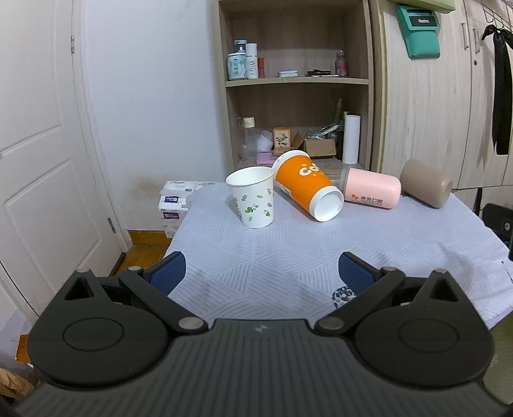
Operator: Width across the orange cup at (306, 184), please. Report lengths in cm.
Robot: Around 7.0 cm
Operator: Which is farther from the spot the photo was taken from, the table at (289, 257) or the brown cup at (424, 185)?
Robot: The brown cup
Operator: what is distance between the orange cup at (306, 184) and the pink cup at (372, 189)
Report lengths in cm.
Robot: Around 12.2 cm
